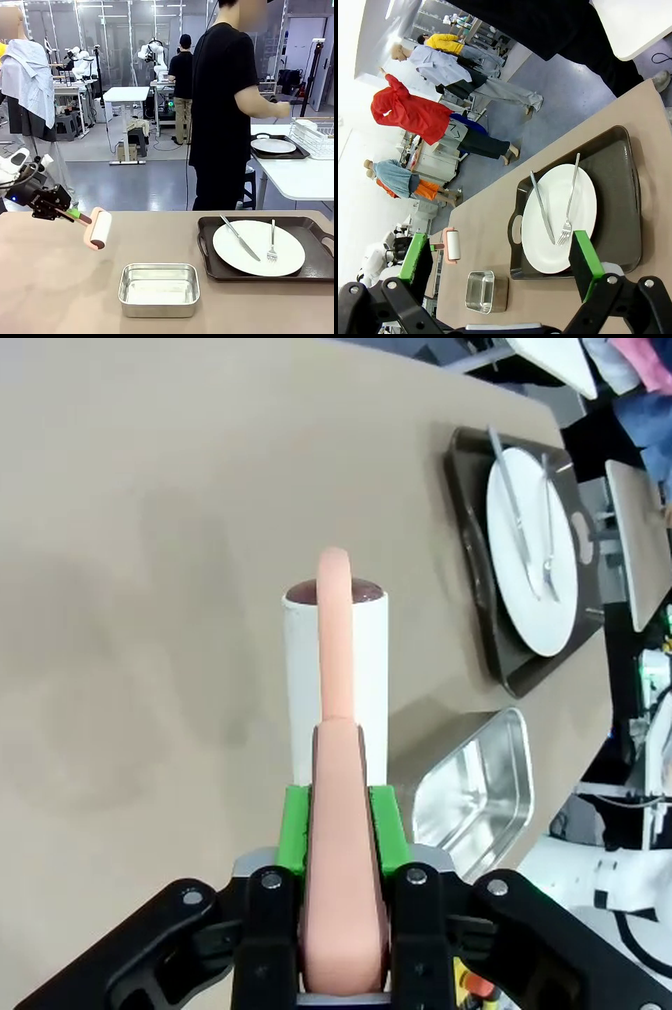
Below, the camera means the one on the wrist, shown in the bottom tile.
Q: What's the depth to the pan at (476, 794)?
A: about 486 mm
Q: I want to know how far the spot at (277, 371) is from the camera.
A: about 329 mm
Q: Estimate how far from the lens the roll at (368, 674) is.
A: about 188 mm
